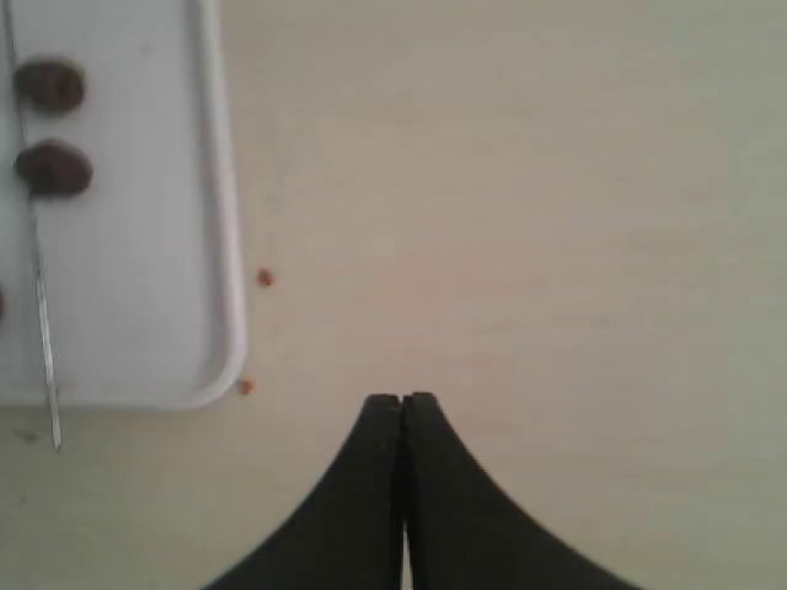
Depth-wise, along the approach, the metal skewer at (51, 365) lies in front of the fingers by 16 centimetres.
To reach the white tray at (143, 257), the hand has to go left.
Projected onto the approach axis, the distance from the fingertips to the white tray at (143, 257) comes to 17 centimetres.
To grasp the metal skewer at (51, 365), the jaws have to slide left.
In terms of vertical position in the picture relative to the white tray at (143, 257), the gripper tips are further down.
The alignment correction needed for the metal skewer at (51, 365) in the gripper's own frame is 16 centimetres to the left and 7 centimetres down.
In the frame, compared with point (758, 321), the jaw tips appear lower.
